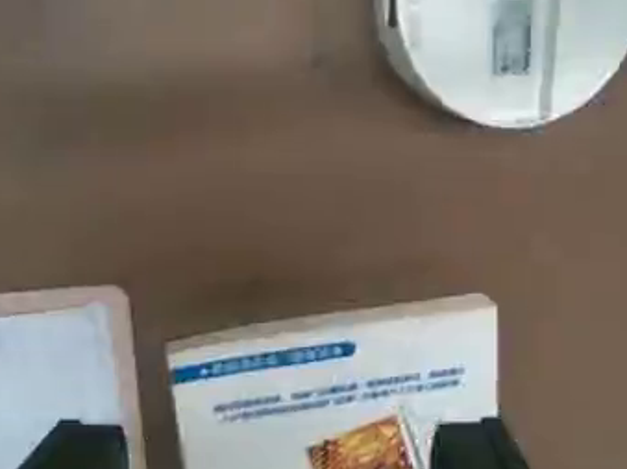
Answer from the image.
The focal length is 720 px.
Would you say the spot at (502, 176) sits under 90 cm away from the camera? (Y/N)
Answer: Y
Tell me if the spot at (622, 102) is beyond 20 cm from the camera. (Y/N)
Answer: Y
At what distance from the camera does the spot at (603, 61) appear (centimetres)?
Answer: 32 cm
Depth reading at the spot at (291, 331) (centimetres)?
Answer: 36 cm
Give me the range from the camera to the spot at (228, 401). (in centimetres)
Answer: 36 cm
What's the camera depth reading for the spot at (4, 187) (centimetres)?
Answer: 33 cm
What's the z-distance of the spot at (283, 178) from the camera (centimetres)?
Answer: 35 cm
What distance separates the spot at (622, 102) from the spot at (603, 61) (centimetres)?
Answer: 6 cm
